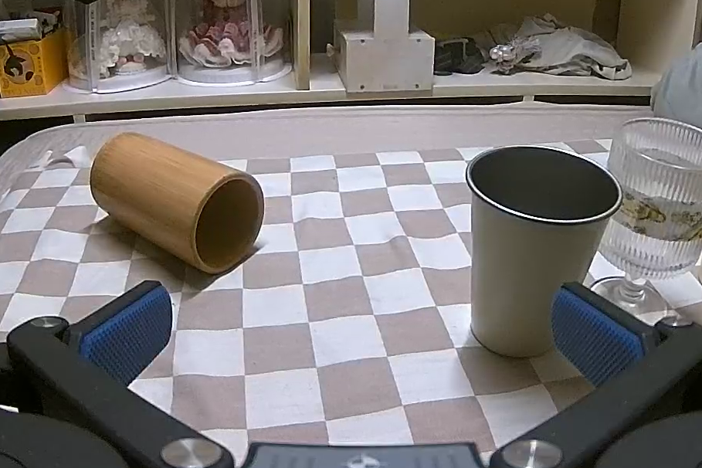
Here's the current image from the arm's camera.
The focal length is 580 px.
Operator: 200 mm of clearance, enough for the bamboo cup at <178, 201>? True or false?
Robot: true
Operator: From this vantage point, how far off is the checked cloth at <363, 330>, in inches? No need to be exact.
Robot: 13 in
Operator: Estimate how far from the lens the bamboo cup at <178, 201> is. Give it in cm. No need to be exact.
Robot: 36 cm
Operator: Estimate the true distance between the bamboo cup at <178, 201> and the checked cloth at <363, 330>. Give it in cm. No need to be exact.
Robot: 14 cm
